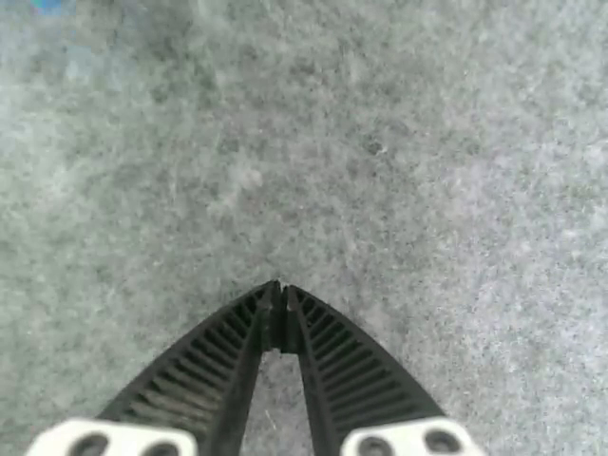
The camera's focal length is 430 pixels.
1. Of the two, pixel (427, 116) and pixel (46, 373), which one is farther back?
Options: pixel (46, 373) | pixel (427, 116)
pixel (427, 116)
2. distance camera pixel (189, 255)
Options: 0.04 m | 0.12 m | 0.23 m | 0.07 m
0.12 m
3. Checking: how far is pixel (45, 378) from my camera right now?
Options: 0.11 m | 0.03 m | 0.05 m
0.11 m
4. How far away from the viewer does pixel (348, 109) sit?
Options: 0.13 m | 0.07 m
0.13 m
